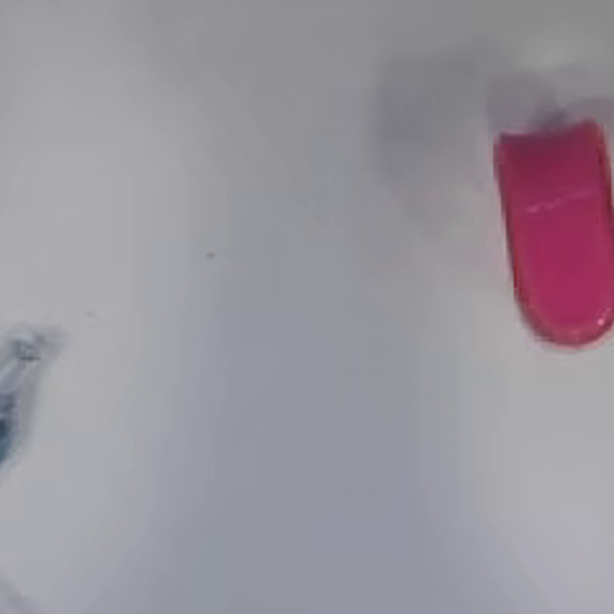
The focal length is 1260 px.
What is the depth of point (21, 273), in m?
0.248
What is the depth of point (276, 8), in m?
0.235
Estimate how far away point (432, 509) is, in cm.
25.6
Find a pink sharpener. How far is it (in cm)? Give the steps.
Location: (551, 170)
Opposite edges: (547, 133), (580, 346)
Size in pixels = √((580 - 547)² + (346 - 133)²) = 216 px
Real size ≈ 3.8 cm
Distance from the camera = focal length × real size / size in pixels = 1260 × 3.8 / 216 = 22.2 cm
